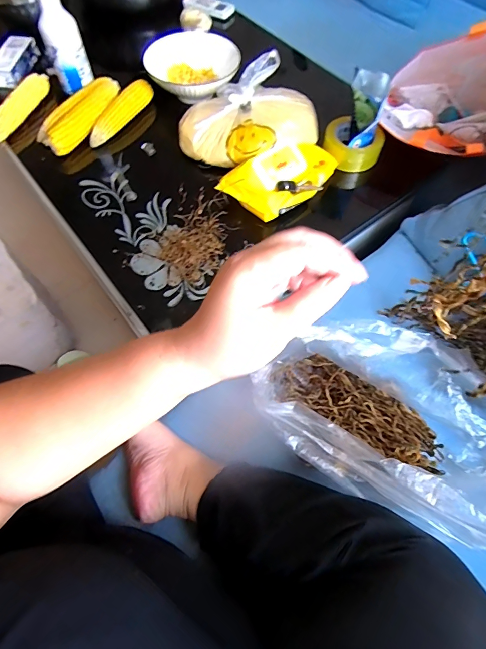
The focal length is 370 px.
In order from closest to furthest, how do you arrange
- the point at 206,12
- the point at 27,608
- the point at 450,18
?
1. the point at 27,608
2. the point at 206,12
3. the point at 450,18

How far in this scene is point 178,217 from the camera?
651 mm

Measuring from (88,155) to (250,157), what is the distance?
1.108 ft

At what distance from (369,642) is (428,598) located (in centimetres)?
6.6

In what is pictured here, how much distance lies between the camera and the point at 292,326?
8.70 inches

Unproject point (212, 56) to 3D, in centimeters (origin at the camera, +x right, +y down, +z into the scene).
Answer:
(-7.3, -64.5, 89.4)

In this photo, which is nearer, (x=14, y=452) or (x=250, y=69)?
(x=14, y=452)

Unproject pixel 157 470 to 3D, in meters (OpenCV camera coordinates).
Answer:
(-0.118, 0.201, 0.512)

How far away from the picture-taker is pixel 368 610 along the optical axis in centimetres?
33.6

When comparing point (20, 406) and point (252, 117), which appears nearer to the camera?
point (20, 406)

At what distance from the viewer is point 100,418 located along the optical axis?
0.26m

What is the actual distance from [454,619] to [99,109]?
0.91 metres

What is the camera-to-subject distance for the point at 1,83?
0.80 meters

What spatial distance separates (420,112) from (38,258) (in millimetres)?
1299

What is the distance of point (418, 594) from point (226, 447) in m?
0.28

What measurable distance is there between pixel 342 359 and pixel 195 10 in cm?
95.5

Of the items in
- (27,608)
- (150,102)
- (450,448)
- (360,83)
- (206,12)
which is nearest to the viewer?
(27,608)

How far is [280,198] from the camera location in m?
0.63

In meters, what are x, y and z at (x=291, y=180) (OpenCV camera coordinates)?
(0.086, -0.257, 0.662)

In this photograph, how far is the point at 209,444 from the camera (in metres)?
0.55

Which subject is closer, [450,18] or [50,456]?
[50,456]

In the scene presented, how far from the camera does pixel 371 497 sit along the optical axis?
431mm

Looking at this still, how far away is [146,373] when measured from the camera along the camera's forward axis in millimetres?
239
